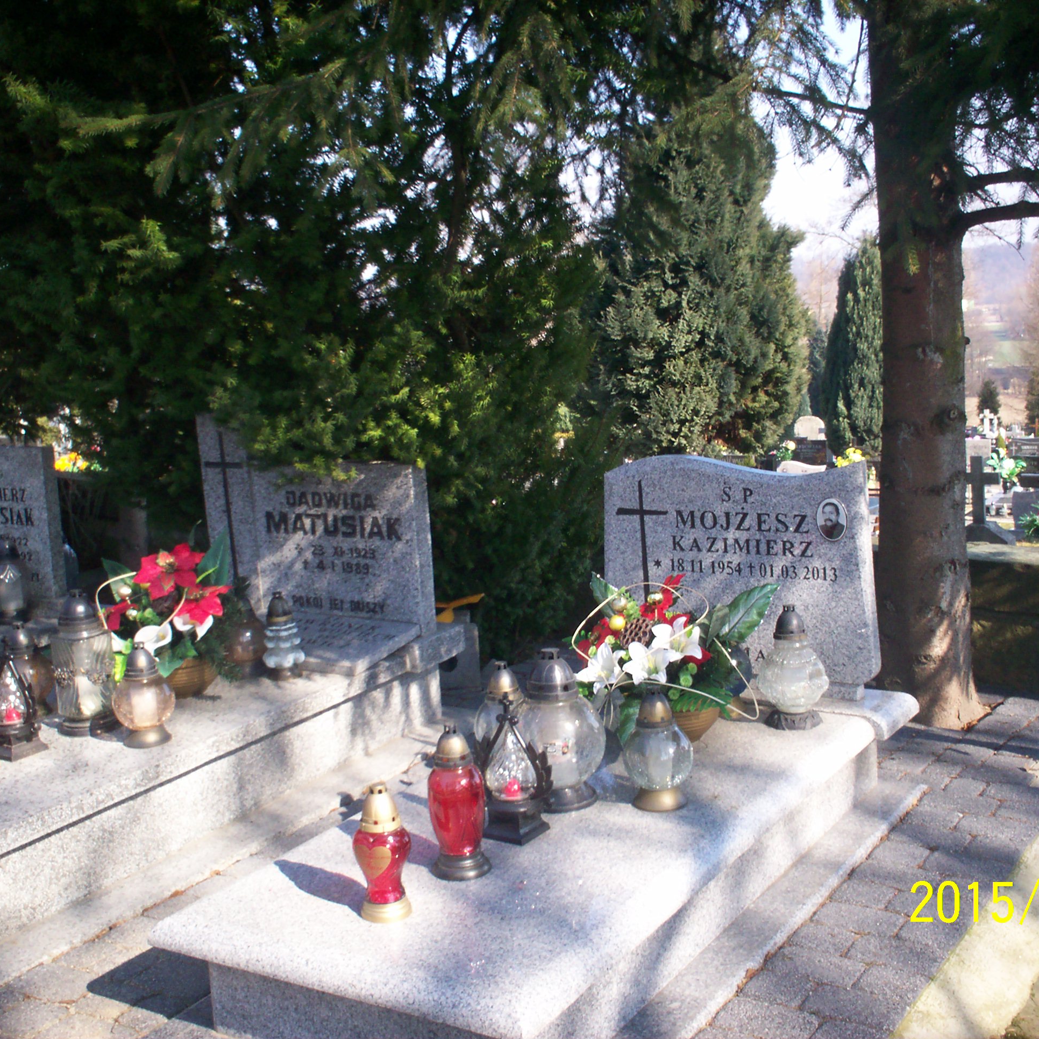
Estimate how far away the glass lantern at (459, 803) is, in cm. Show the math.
Opposite edges: (452, 725), (462, 880)
Actual size ≈ 32.5 cm
Size in the image = √((462 - 452)² + (880 - 725)²) = 155 px
Focal length ≈ 1440 px
Depth = focal length × actual size / size in the image = 1440 × 32.5 / 155 = 301.9 cm
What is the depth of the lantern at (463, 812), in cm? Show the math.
Opposite edges: (451, 725), (462, 880)
Actual size ≈ 32.5 cm
Size in the image = √((462 - 451)² + (880 - 725)²) = 155 px
Depth = focal length × actual size / size in the image = 1440 × 32.5 / 155 = 301.9 cm
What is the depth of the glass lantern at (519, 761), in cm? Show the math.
Opposite edges: (507, 695), (509, 843)
Actual size ≈ 32.8 cm
Size in the image = √((509 - 507)² + (843 - 695)²) = 148 px
Depth = focal length × actual size / size in the image = 1440 × 32.8 / 148 = 319.1 cm
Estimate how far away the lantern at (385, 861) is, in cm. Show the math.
Opposite edges: (382, 781), (381, 923)
Actual size ≈ 28.1 cm
Size in the image = √((382 - 381)² + (923 - 781)²) = 142 px
Depth = focal length × actual size / size in the image = 1440 × 28.1 / 142 = 285.0 cm
